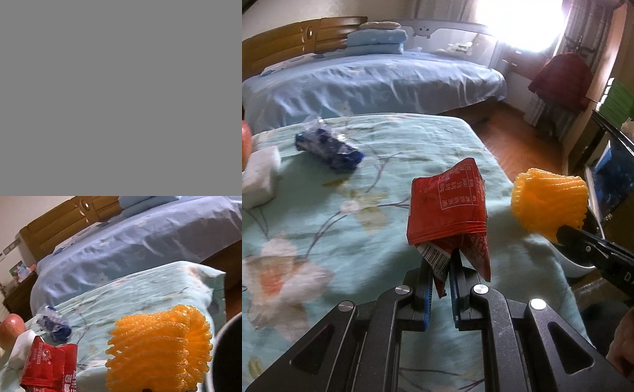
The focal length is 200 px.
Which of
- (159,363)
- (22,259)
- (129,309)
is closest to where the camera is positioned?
(159,363)

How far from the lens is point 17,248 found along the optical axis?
222.2 centimetres

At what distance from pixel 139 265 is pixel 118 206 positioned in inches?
87.91

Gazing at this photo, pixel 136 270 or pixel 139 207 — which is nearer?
pixel 136 270

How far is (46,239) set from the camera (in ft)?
7.511

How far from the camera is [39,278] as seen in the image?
72.5 cm

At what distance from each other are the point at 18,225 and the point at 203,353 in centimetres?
268.2

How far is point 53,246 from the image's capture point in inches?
91.65

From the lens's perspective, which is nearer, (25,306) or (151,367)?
(151,367)

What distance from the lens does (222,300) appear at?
42.5 centimetres

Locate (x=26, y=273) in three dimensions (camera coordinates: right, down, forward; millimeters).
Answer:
(-1138, -308, 2148)

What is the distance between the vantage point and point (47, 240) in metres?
2.297

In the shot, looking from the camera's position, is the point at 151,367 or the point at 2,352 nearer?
the point at 151,367

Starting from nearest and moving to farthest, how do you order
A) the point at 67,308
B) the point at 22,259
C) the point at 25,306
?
the point at 67,308 < the point at 25,306 < the point at 22,259

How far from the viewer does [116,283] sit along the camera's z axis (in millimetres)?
397

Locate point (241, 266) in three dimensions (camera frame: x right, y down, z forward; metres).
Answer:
(0.590, -0.174, 0.858)

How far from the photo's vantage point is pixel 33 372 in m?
0.154

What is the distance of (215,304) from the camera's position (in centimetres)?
41.4

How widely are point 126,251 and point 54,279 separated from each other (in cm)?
24.3

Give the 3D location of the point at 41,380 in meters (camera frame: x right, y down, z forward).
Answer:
(-0.075, 0.071, 0.152)

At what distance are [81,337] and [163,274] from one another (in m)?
0.171

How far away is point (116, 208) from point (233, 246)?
2.077 metres

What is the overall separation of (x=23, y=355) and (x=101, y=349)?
191 mm
